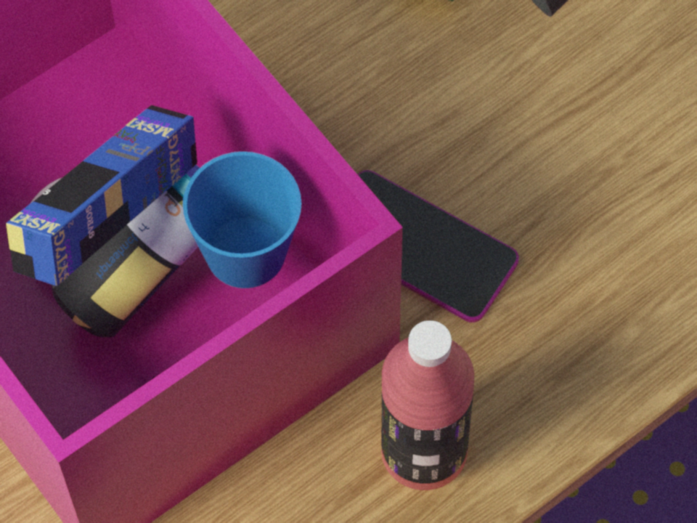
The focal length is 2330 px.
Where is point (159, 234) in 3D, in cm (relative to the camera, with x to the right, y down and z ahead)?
(-14.6, -2.1, 180.3)

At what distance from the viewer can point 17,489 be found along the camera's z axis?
183.9cm

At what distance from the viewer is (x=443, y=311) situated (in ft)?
6.24

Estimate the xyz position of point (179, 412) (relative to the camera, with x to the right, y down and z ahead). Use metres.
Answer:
(-0.122, 0.110, 1.688)

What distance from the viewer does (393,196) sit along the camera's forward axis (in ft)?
6.36

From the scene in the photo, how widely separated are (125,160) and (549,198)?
1.303ft

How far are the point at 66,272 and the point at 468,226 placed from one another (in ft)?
1.28

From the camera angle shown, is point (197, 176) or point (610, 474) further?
point (610, 474)

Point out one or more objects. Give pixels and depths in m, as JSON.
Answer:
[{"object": "cup", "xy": [242, 216], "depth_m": 1.825}, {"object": "bottle", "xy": [426, 408], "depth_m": 1.693}]

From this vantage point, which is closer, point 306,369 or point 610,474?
point 306,369

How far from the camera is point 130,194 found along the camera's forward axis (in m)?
1.73

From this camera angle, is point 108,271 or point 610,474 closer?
point 108,271

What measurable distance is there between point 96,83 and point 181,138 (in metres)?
0.25

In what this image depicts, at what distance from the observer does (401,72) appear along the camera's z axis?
6.562 feet

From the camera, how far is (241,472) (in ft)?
6.05

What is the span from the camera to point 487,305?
6.218ft

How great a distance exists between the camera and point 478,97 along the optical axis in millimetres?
1988

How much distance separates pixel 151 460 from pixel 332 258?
8.11 inches
